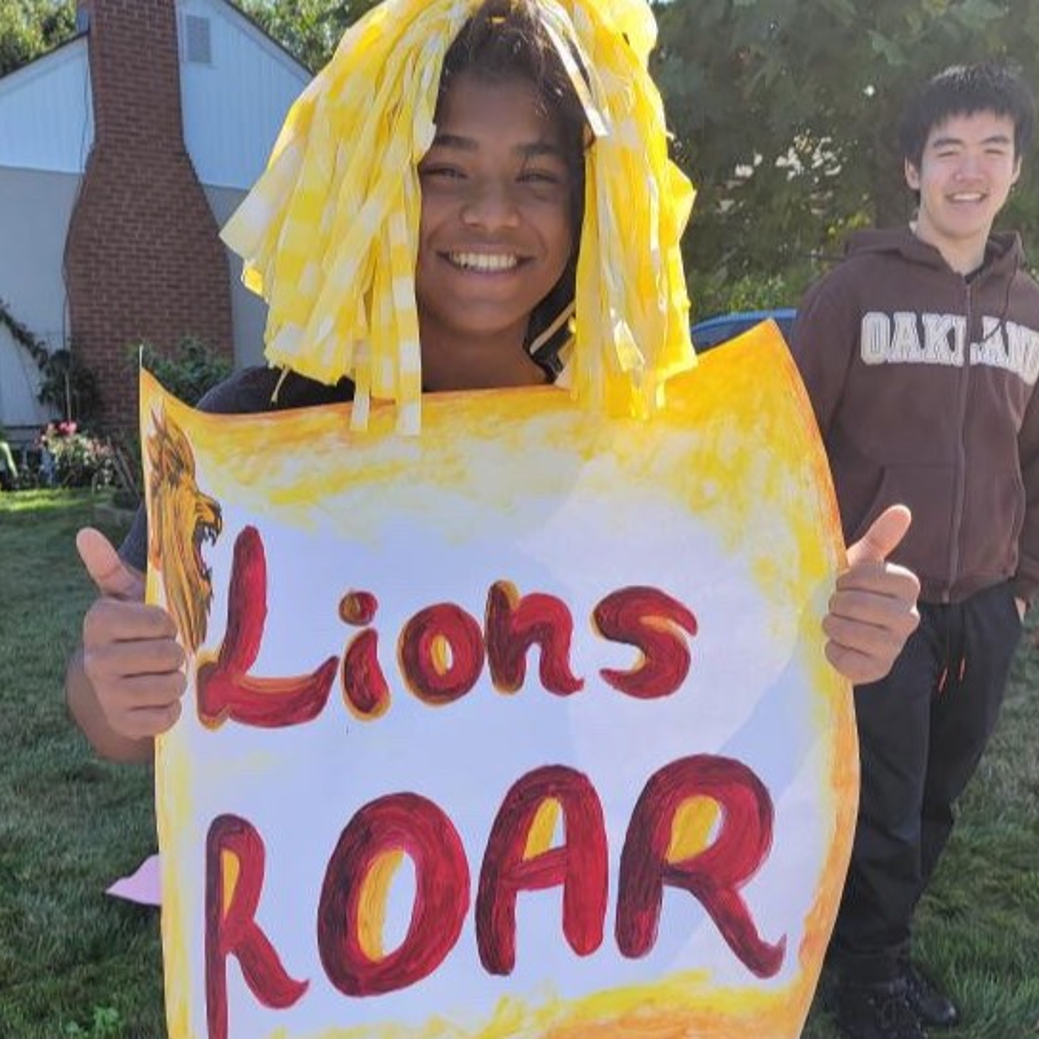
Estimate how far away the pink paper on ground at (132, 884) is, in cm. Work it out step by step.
Endpoints: (106, 890), (160, 890)
Real size: about 13.8 cm
Size in the image = 160 - 106 = 54 px
Focal length: about 1170 px
Depth = focal length * real size / size in the image = 1170 * 13.8 / 54 = 299.0 cm
